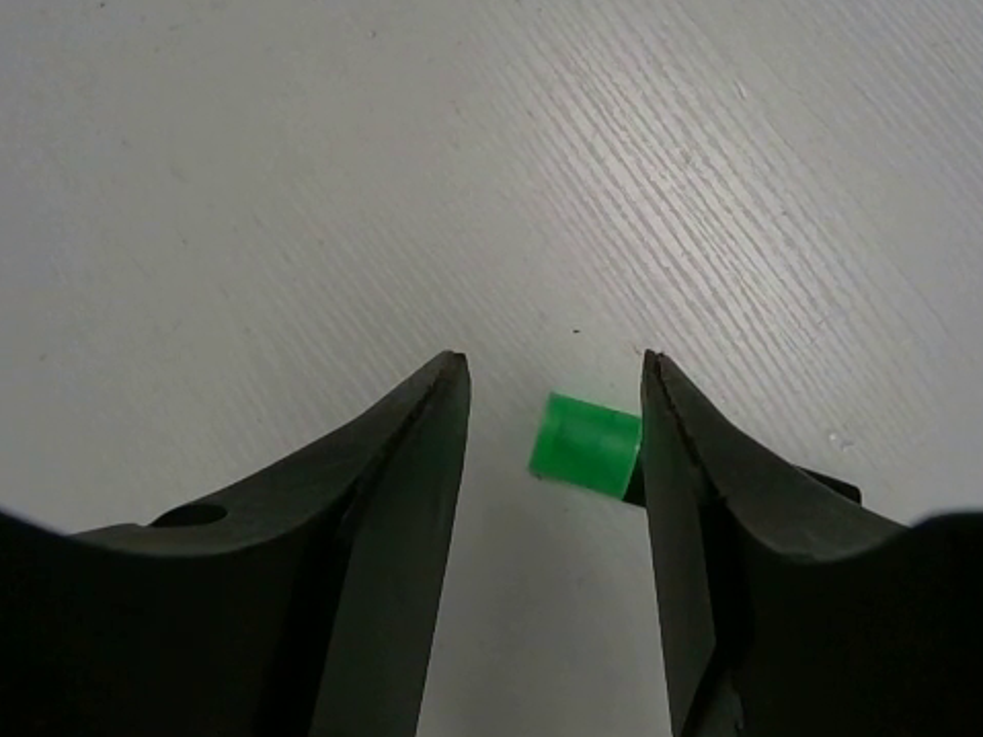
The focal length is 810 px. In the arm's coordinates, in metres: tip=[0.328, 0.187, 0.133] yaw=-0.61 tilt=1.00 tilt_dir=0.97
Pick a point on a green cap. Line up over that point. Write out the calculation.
Green cap: pixel (590, 444)
Where the gripper would land: (575, 374)
Gap right in the picture ≈ 0.005 m
Gap up in the picture ≈ -0.022 m
Picture right, in the arm's axes = (cos(yaw), sin(yaw)) = (cos(-0.61), sin(-0.61)) = (0.820, -0.573)
Picture up, in the arm's axes = (-sin(yaw), cos(yaw)) = (0.573, 0.820)
Move = gap right · picture right + gap up · picture up = 0.005 · (0.820, -0.573) + (-0.022) · (0.573, 0.820) = (-0.009, -0.021) m
New position = tip + move = (0.328, 0.187) + (-0.009, -0.021) = (0.319, 0.166) m
Length of the move = √((-0.009)² + (-0.021)²) = 0.023 m
Lined up already (within 0.02 m)? 0.023 ≥ 0.02, so no
